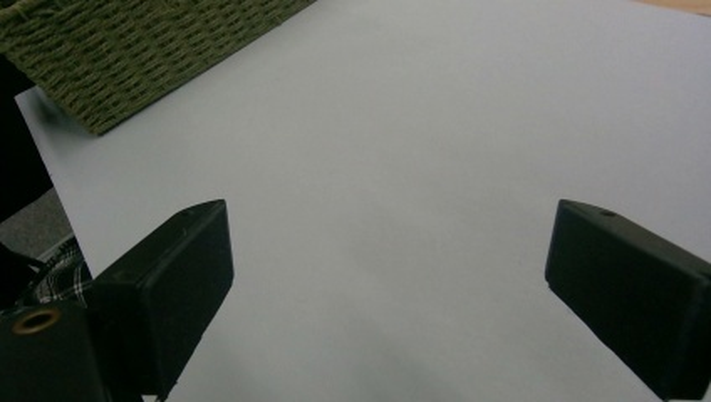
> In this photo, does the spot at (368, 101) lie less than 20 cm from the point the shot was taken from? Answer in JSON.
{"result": false}
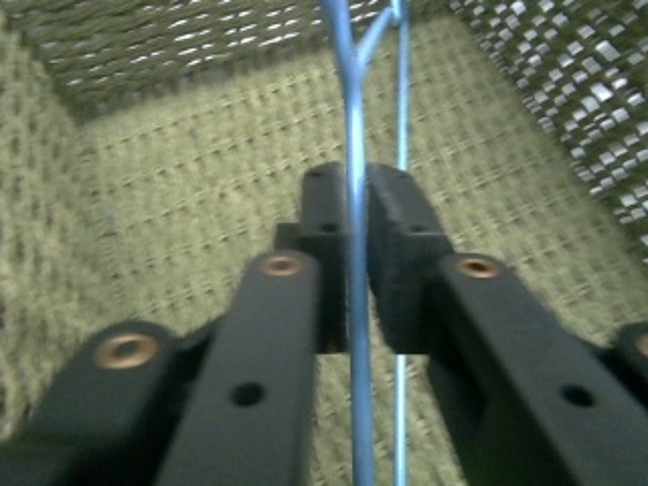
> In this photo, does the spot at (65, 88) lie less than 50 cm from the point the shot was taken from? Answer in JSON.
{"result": true}
